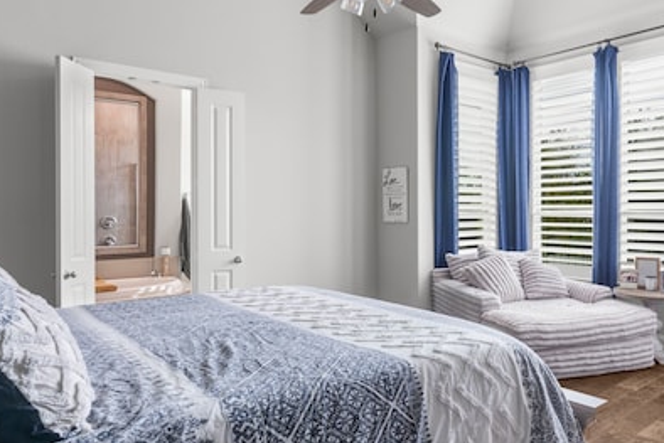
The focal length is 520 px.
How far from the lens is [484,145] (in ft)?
16.2

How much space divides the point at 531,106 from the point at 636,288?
202cm

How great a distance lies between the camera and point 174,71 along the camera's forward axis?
3820 mm

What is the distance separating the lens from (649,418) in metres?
2.76

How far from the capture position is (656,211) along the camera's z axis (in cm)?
399

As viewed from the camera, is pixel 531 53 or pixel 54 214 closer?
pixel 54 214

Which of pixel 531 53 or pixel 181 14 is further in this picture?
pixel 531 53

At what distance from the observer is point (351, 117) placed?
4670 millimetres

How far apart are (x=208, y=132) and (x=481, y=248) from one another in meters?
2.48

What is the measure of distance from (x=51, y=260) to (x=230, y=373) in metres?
2.53

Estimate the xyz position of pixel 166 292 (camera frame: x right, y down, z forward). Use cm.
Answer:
(-137, 59, 464)

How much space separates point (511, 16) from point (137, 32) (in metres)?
3.35

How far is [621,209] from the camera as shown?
421cm

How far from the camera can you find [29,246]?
3410mm

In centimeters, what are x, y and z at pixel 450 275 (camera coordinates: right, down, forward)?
(105, 47, 443)

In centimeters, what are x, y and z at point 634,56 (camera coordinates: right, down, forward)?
(261, -143, 408)

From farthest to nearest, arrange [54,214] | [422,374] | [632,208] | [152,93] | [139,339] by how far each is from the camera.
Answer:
1. [152,93]
2. [632,208]
3. [54,214]
4. [139,339]
5. [422,374]

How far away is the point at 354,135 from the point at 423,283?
147 cm

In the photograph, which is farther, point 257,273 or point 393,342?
point 257,273

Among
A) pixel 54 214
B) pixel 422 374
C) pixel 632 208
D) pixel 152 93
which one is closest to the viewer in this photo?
pixel 422 374

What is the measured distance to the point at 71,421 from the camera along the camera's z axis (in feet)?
3.49

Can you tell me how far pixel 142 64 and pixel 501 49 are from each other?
3.34 meters

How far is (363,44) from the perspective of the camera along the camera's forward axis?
472 cm
